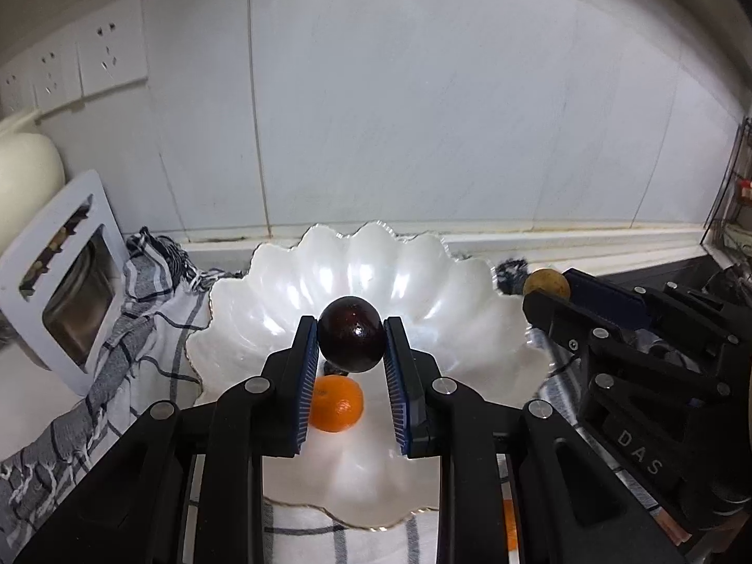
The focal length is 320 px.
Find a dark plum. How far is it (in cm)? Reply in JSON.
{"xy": [352, 334], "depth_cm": 11.0}
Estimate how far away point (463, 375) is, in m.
0.261
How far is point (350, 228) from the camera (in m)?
0.368
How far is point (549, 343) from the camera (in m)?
0.284
